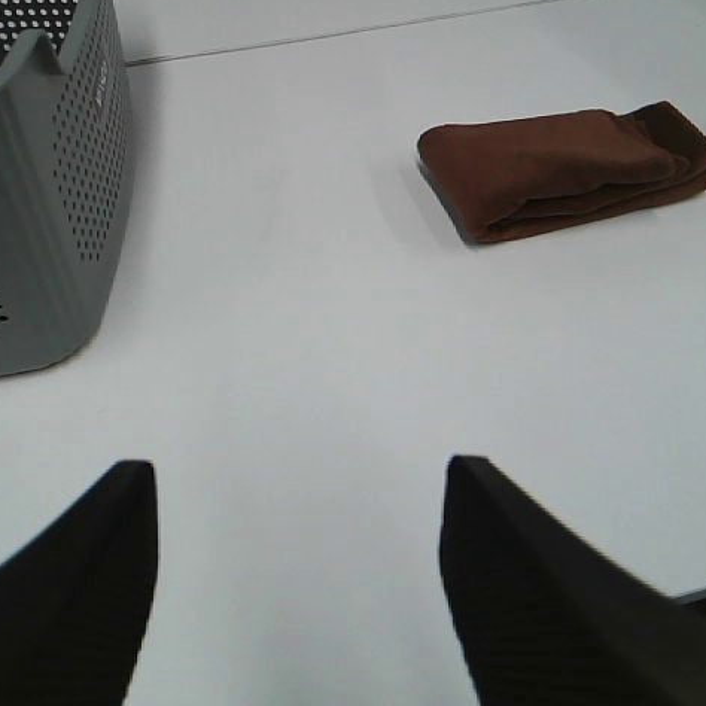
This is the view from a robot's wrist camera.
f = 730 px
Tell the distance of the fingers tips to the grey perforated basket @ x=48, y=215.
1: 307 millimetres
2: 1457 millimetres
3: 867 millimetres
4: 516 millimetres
1: 307 millimetres
